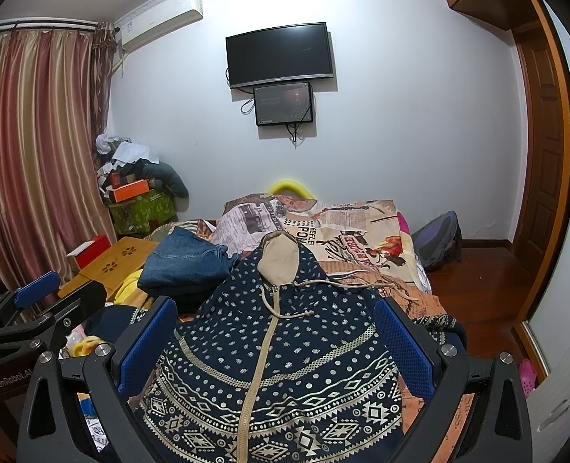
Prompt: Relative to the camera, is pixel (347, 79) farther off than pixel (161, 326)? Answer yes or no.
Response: yes

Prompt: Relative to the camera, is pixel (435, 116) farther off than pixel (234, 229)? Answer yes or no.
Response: yes

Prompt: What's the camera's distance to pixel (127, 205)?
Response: 152 cm

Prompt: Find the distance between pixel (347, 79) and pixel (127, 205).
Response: 183 cm

